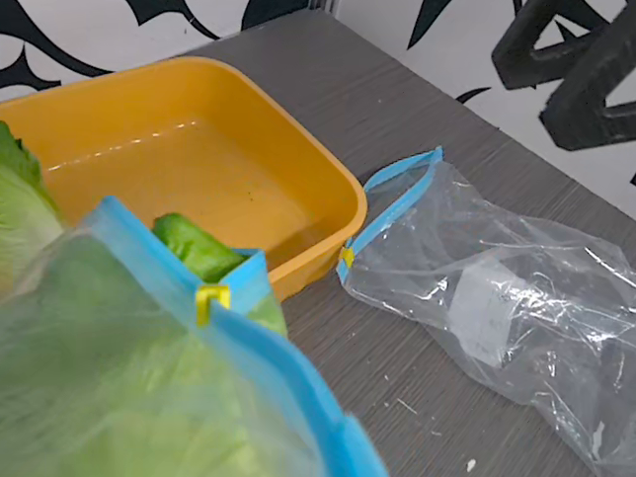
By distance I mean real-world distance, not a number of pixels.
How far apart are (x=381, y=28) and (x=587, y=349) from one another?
0.527 meters

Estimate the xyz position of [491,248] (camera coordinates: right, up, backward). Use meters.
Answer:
(0.148, -0.005, -0.573)

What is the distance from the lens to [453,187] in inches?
25.96

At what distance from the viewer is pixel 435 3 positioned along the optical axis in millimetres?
834

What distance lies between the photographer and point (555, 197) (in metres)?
0.722

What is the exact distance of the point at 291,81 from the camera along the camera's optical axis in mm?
761

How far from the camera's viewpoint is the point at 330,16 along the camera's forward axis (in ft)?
2.919

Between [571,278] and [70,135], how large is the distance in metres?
0.436

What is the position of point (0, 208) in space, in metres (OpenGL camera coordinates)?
(-0.196, 0.019, -0.404)

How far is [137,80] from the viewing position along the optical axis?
0.576 m

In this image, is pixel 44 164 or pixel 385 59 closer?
pixel 44 164

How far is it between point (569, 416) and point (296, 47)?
0.510m

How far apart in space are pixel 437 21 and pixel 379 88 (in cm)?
13.3

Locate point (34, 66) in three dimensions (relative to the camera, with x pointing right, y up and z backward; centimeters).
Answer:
(-27.8, 16.0, -62.8)

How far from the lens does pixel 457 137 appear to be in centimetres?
75.5

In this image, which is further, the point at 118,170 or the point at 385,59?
the point at 385,59

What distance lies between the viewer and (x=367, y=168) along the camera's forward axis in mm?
681

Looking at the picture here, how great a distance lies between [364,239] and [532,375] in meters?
0.159

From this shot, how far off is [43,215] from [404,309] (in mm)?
289

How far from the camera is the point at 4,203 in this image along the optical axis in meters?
0.405
